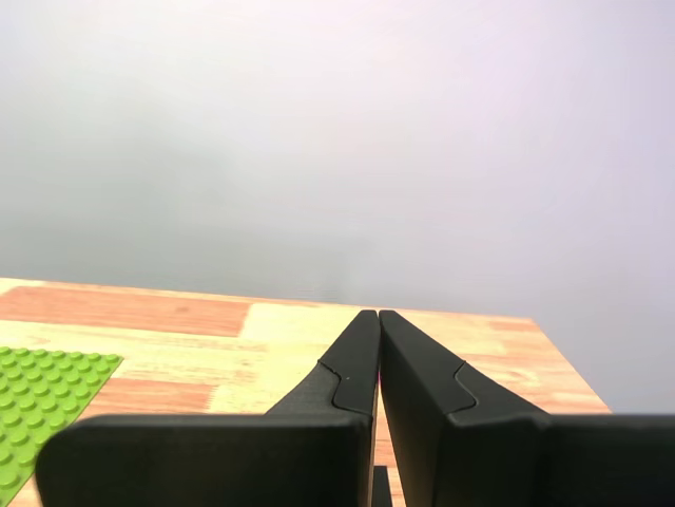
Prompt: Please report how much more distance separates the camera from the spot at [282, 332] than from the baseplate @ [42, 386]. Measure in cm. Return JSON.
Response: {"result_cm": 11.7}

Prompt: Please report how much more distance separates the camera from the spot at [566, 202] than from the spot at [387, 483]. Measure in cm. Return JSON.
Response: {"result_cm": 70.5}

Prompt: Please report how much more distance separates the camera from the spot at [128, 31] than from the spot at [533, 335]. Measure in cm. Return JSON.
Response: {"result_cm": 37.2}

